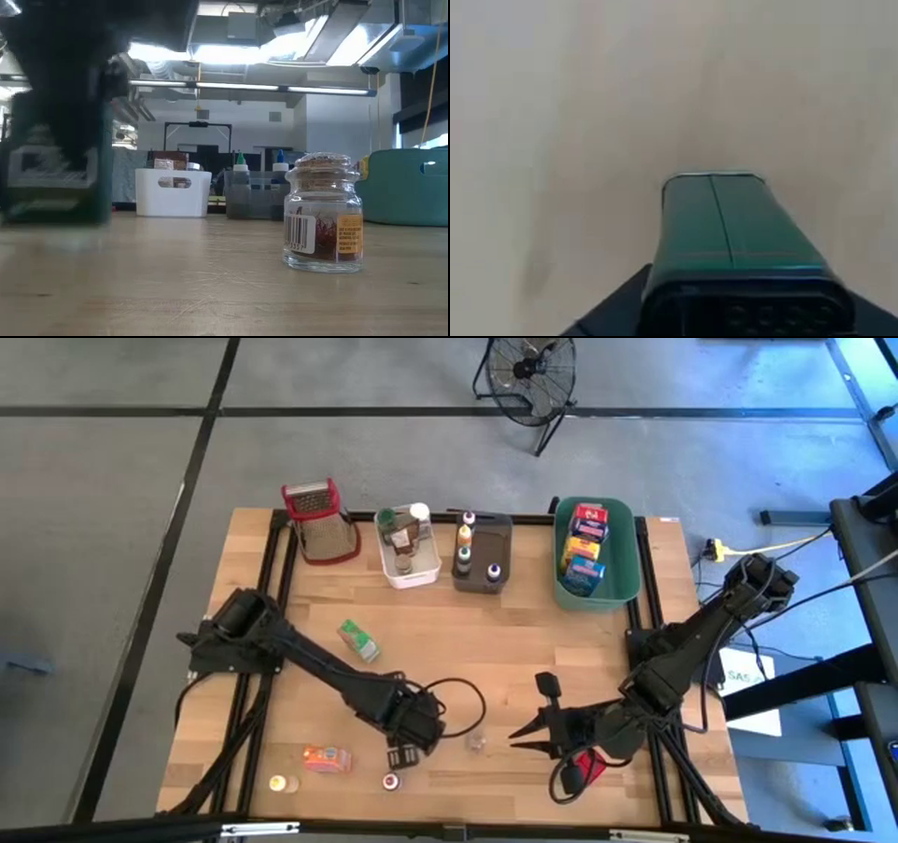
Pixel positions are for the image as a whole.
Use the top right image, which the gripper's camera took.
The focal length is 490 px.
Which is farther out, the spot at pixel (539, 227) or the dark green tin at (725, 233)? The spot at pixel (539, 227) is further.
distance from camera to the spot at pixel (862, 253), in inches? About 6 in.
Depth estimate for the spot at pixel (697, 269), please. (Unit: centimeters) Approximately 8 cm.
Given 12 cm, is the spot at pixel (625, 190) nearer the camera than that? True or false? false
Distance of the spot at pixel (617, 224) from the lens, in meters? Roughly 0.16 m from the viewpoint.
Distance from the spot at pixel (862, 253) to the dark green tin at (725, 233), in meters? About 0.09 m.
